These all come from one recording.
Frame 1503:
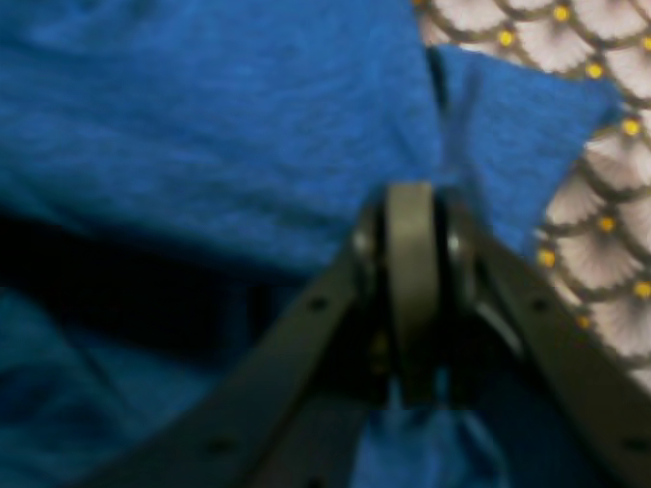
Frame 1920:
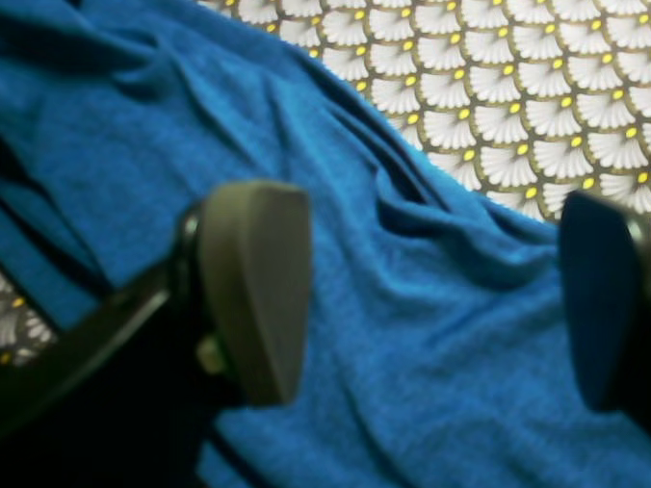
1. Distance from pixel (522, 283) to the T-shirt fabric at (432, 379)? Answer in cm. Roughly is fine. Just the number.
6
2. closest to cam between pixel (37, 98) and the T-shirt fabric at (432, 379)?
T-shirt fabric at (432, 379)
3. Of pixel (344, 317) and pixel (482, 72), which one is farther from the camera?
pixel (482, 72)
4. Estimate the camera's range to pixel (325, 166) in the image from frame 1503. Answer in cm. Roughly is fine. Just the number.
17
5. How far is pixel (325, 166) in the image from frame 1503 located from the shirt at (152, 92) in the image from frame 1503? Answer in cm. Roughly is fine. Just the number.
6
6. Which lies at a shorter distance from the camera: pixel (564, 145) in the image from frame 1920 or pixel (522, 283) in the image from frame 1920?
pixel (522, 283) in the image from frame 1920
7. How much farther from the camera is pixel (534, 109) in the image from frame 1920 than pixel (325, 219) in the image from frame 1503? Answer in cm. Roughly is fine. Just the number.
11
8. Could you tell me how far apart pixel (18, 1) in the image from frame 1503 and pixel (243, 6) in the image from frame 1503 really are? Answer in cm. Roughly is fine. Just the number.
6
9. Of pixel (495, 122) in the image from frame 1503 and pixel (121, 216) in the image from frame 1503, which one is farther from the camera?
pixel (495, 122) in the image from frame 1503
